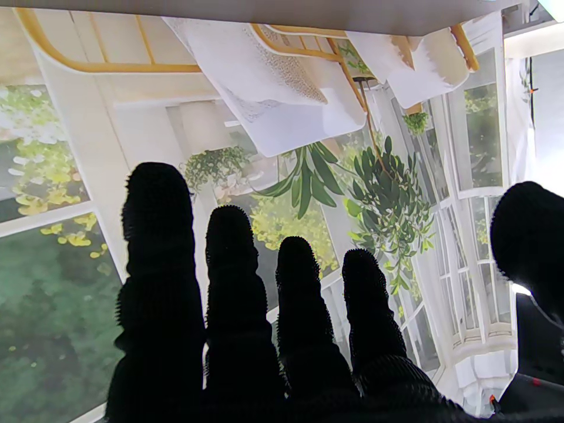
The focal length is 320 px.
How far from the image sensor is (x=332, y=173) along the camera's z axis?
0.59m

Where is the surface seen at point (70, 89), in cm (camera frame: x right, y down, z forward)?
(-23.5, -13.6, 36.8)

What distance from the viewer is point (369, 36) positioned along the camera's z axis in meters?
0.76

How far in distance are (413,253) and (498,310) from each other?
19.48 inches

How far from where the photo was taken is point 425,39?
0.93 metres

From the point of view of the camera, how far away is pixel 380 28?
0.73m

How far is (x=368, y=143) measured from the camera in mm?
689

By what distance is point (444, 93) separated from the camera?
96.8 centimetres

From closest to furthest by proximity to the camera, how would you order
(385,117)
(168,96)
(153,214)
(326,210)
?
(153,214) → (168,96) → (326,210) → (385,117)

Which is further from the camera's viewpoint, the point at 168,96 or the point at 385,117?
the point at 385,117

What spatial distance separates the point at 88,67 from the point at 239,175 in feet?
0.71

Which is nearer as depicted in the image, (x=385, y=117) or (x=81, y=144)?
(x=81, y=144)

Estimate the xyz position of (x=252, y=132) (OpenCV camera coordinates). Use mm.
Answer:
(-44, -120, 491)

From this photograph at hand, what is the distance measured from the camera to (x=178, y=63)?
440mm

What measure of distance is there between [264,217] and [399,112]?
1.762ft

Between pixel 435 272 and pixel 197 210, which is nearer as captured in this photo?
pixel 197 210

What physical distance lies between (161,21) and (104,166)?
21.3cm

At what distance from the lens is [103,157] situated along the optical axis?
38.0 centimetres

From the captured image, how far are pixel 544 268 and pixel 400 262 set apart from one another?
677 mm

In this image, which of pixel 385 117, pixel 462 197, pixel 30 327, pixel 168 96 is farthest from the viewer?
pixel 462 197

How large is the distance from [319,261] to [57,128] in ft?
1.29

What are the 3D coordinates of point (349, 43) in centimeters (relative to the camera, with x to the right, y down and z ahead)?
(15.3, -37.7, 70.7)

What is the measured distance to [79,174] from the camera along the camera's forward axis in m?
0.37
